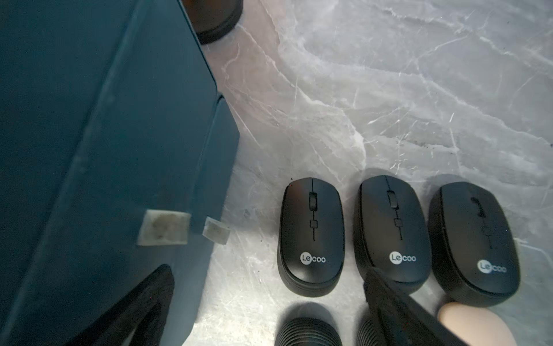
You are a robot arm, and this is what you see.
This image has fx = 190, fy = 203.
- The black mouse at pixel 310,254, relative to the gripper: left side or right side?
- Right
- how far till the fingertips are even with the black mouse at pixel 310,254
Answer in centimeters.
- 5.5 cm
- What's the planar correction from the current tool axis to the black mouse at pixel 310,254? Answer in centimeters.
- Right 3.2 cm and down 4.5 cm
